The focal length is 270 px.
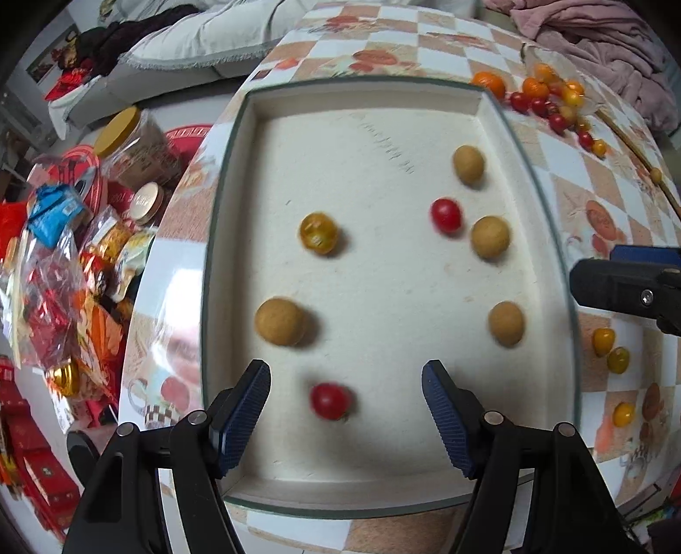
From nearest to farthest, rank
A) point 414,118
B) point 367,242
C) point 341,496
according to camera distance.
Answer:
point 341,496 < point 367,242 < point 414,118

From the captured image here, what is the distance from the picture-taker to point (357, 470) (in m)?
0.125

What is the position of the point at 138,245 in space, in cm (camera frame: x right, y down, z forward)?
(-28.8, -5.0, 30.3)

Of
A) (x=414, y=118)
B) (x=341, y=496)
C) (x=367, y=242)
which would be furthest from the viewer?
(x=414, y=118)

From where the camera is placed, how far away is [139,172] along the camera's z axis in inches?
13.61

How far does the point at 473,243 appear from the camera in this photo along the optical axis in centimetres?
14.7

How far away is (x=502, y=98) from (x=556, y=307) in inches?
8.37

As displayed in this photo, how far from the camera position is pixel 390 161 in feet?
0.590

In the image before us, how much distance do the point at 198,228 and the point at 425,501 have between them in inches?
8.97

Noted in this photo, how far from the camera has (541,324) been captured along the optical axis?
0.141 meters

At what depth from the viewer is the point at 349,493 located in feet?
0.366

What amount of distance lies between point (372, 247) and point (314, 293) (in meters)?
0.044

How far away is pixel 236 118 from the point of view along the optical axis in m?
0.168

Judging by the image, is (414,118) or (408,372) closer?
(408,372)

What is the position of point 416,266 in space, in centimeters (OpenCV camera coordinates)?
(4.5, -0.6, 15.6)

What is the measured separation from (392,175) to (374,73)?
0.154 meters

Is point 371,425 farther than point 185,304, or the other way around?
point 185,304

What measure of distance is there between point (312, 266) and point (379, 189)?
0.225ft

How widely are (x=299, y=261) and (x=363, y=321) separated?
53 mm

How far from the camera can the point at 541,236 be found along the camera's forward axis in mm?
141

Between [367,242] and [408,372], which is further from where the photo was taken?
[367,242]

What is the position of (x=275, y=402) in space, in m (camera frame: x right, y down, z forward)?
(-0.038, 0.072, 0.139)

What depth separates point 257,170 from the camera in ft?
0.613
